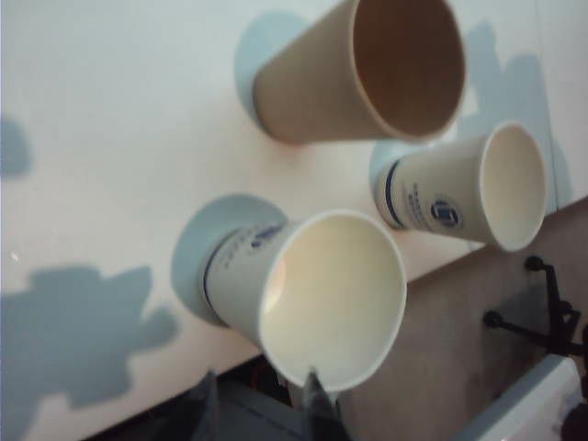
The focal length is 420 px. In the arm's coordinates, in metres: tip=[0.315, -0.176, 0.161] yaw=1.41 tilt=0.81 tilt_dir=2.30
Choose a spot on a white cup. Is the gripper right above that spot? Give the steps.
White cup: at (313, 288)
Spot straight below the gripper: (132, 317)
Error right in the picture ≈ 0.084 m
Error up in the picture ≈ 0.014 m
Picture right, in the arm's axes = (cos(yaw), sin(yaw)) = (cos(1.41), sin(1.41)) = (0.160, 0.987)
Picture up, in the arm's axes = (-sin(yaw), cos(yaw)) = (-0.987, 0.160)
Move = error right × picture right + error up × picture up = 0.084 × (0.160, 0.987) + 0.014 × (-0.987, 0.160) = (0.000, 0.085) m
Goal = tip + move = (0.315, -0.176) + (0.000, 0.085) = (0.315, -0.091) m
Distance to move = √(0.000² + 0.085²) = 0.085 m
Lined up (within 0.02 m)? 0.085 ≥ 0.02, so no
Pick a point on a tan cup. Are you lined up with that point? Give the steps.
Tan cup: at (377, 71)
Spot straight below the gripper: (132, 317)
Error right in the picture ≈ 0.101 m
Error up in the picture ≈ 0.128 m
Picture right, in the arm's axes = (cos(yaw), sin(yaw)) = (cos(1.41), sin(1.41)) = (0.160, 0.987)
Picture up, in the arm's axes = (-sin(yaw), cos(yaw)) = (-0.987, 0.160)
Move = error right × picture right + error up × picture up = 0.101 × (0.160, 0.987) + 0.128 × (-0.987, 0.160) = (-0.110, 0.120) m
Goal = tip + move = (0.315, -0.176) + (-0.110, 0.120) = (0.205, -0.056) m
Distance to move = √((-0.110)² + 0.120²) = 0.163 m
Lined up (within 0.02 m)? 0.163 ≥ 0.02, so no
